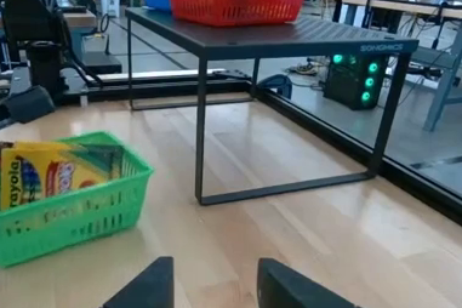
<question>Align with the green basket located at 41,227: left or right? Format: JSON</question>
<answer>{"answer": "left"}</answer>
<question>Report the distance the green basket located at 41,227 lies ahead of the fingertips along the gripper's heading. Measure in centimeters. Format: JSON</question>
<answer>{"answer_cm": 19.0}</answer>
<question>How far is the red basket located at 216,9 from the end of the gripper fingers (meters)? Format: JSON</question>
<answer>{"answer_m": 0.383}</answer>
